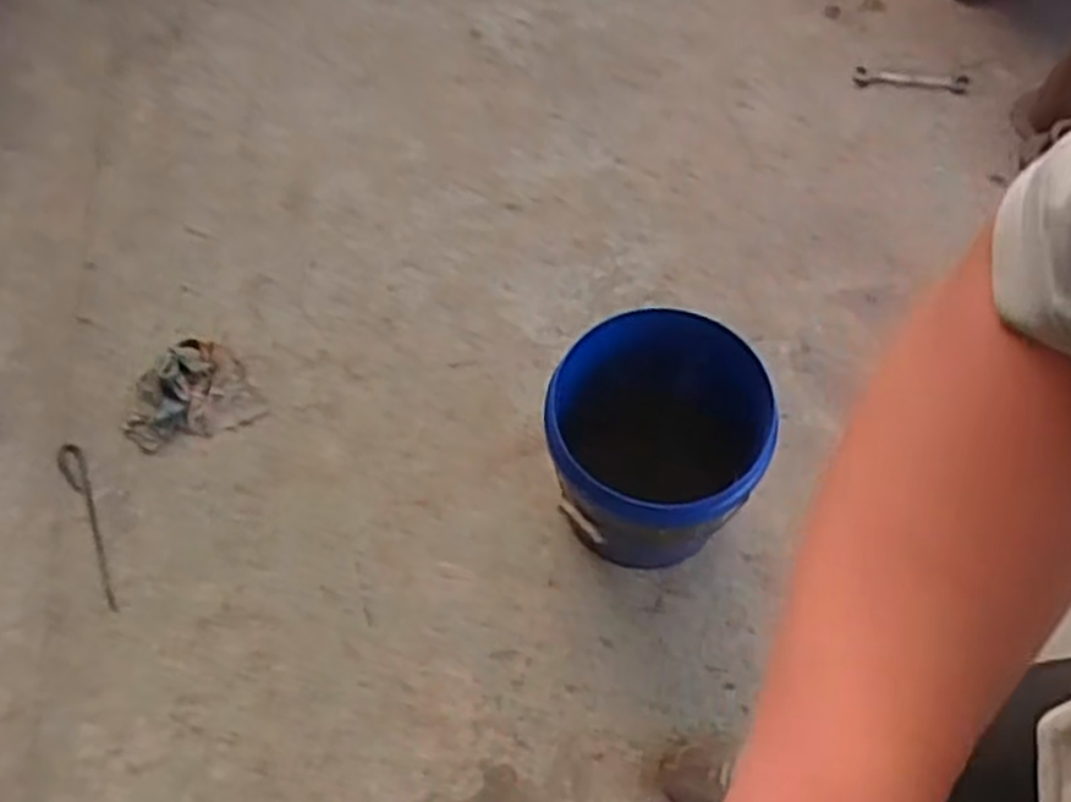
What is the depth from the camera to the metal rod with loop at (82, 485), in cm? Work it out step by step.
Opposite edges: (60, 446), (119, 609)
Physical size across the view: about 26.4 cm
Size in pixels = sqrt((119 - 60)^2 + (609 - 446)^2) = 173 px
Focal length: about 950 px
Depth = focal length * physical size / size in pixels = 950 * 26.4 / 173 = 145.0 cm
